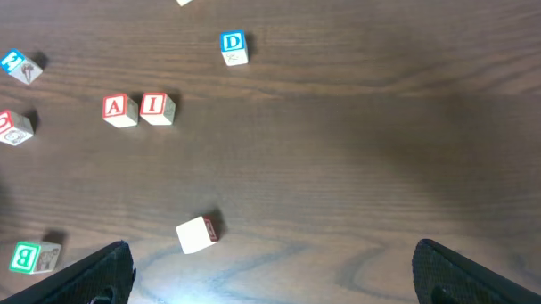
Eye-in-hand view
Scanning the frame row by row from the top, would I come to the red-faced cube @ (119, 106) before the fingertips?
yes
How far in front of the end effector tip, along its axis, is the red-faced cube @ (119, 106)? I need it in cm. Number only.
27.8
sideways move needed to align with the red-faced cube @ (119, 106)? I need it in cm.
left by 18.6
